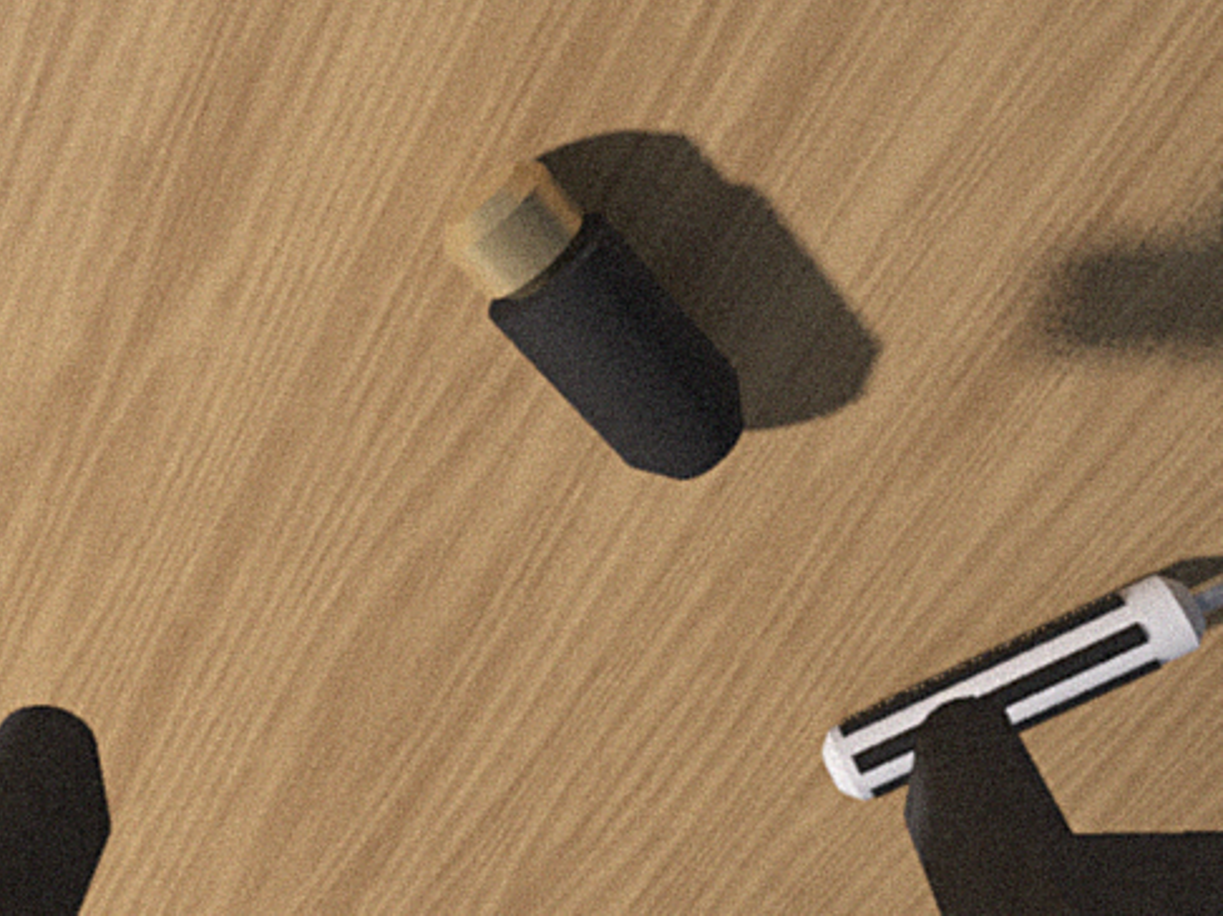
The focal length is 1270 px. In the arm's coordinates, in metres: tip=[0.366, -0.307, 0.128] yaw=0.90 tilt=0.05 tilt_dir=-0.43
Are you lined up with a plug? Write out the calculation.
Plug: pixel (597, 323)
Spot straight below the gripper: (508, 373)
Offset right in the image ≈ 0.012 m
Offset up in the image ≈ 0.017 m
Image right, in the arm's axes = (cos(yaw), sin(yaw)) = (cos(0.90), sin(0.90)) = (0.622, 0.783)
Image up, in the arm's axes = (-sin(yaw), cos(yaw)) = (-0.783, 0.622)
Move = offset right × image right + offset up × image up = 0.012 × (0.622, 0.783) + 0.017 × (-0.783, 0.622) = (-0.006, 0.020) m
New position = tip + move = (0.366, -0.307) + (-0.006, 0.020) = (0.360, -0.287) m
Length of the move = √((-0.006)² + 0.020²) = 0.021 m
Lined up (within 0.02 m)? 0.021 ≥ 0.02, so no
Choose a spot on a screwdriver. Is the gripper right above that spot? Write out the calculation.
Screwdriver: pixel (1030, 675)
Spot straight below the gripper: (508, 373)
Offset right in the image ≈ 0.089 m
Offset up in the image ≈ -0.052 m
Image right, in the arm's axes = (cos(yaw), sin(yaw)) = (cos(0.90), sin(0.90)) = (0.622, 0.783)
Image up, in the arm's axes = (-sin(yaw), cos(yaw)) = (-0.783, 0.622)
Move = offset right × image right + offset up × image up = 0.089 × (0.622, 0.783) + (-0.052) × (-0.783, 0.622) = (0.096, 0.037) m
New position = tip + move = (0.366, -0.307) + (0.096, 0.037) = (0.462, -0.270) m
Length of the move = √(0.096² + 0.037²) = 0.103 m
Lined up (within 0.02 m)? 0.103 ≥ 0.02, so no
